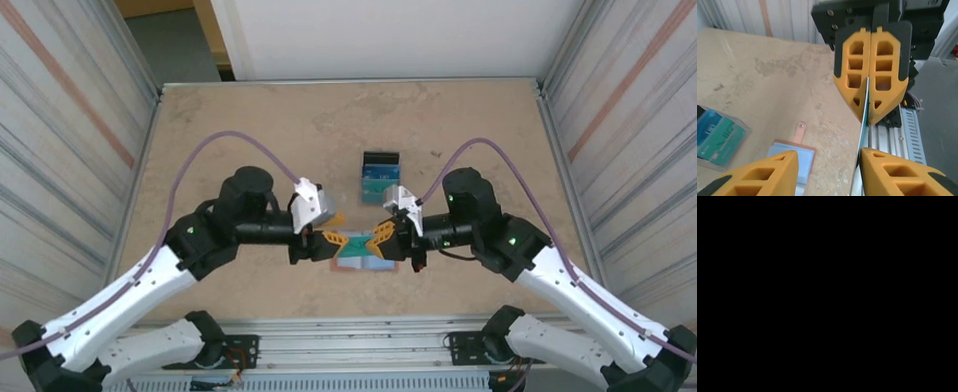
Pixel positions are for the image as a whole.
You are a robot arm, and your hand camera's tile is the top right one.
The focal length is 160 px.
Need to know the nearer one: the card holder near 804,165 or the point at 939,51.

the card holder near 804,165

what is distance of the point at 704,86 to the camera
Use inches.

18.8 in

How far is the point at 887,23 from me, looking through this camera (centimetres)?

10.9 cm

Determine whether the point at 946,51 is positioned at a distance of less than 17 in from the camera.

no

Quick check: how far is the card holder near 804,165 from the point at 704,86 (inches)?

15.5 in

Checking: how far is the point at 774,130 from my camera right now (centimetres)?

40.0 cm

